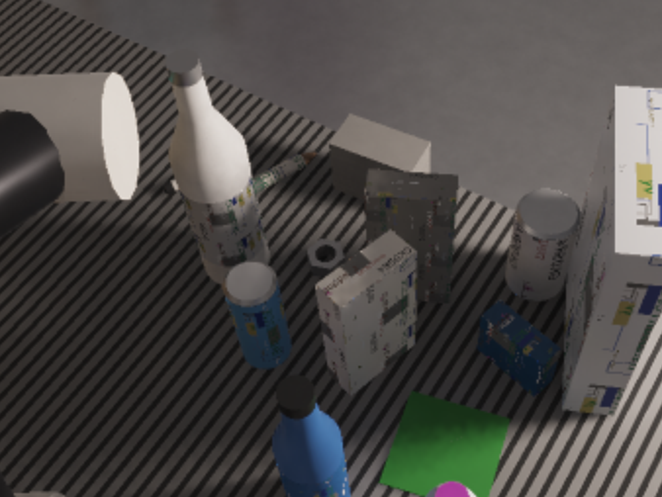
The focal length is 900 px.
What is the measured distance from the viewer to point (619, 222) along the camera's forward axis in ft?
2.304

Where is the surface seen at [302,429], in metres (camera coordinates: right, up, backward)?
(-0.022, -0.144, -0.706)

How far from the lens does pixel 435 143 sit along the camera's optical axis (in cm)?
202.6

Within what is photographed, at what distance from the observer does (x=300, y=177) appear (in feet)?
3.670

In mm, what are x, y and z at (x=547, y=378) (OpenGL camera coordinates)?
(223, -134, -909)

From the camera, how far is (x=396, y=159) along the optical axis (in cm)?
101.7

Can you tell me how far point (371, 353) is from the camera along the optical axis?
0.901 metres

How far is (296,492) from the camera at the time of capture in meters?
0.783

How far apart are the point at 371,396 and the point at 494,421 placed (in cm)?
13.1

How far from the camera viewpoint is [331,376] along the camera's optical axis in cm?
95.0

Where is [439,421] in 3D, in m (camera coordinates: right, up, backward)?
(0.112, -0.178, -0.908)

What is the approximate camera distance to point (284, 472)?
758 mm

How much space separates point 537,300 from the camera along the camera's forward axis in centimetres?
98.1
